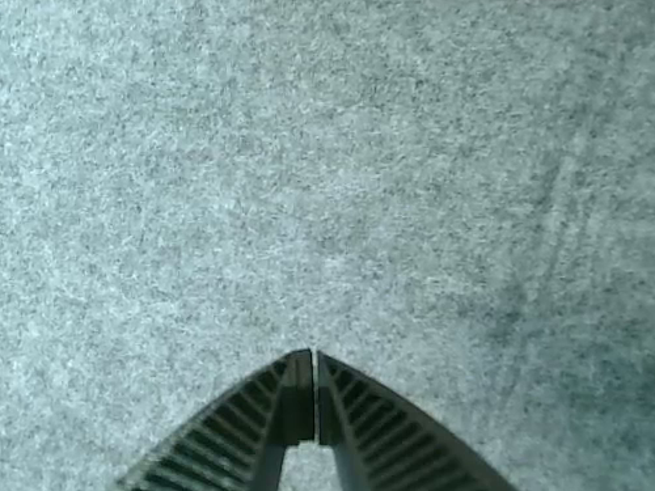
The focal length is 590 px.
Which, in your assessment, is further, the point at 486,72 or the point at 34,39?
the point at 34,39

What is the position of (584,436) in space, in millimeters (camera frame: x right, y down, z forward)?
(72, 53, 161)

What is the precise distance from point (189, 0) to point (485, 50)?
0.399 ft

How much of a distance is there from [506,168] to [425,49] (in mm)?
51

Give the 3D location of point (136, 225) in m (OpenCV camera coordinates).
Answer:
(-0.073, -0.007, 0.231)

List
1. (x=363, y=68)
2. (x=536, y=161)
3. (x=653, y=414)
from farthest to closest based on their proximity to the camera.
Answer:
1. (x=363, y=68)
2. (x=536, y=161)
3. (x=653, y=414)

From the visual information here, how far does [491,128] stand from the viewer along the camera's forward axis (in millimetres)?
187

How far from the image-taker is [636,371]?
16.0cm

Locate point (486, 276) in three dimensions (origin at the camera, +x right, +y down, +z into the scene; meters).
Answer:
(0.049, 0.010, 0.179)

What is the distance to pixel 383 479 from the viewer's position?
0.293ft

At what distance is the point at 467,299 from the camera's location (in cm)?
18.0

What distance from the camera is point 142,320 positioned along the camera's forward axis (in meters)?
0.222

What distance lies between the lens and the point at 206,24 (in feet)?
0.775

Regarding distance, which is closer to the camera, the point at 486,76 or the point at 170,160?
the point at 486,76

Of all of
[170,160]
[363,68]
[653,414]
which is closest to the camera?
[653,414]

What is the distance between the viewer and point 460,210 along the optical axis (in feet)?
0.610

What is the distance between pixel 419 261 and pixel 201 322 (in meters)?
0.082

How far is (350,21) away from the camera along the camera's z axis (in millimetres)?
213

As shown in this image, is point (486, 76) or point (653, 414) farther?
point (486, 76)

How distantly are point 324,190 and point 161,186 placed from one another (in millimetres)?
67

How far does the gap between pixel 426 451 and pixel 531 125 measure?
0.399 feet

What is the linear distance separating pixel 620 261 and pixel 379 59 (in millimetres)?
103

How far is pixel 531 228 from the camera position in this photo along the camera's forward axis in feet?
0.581
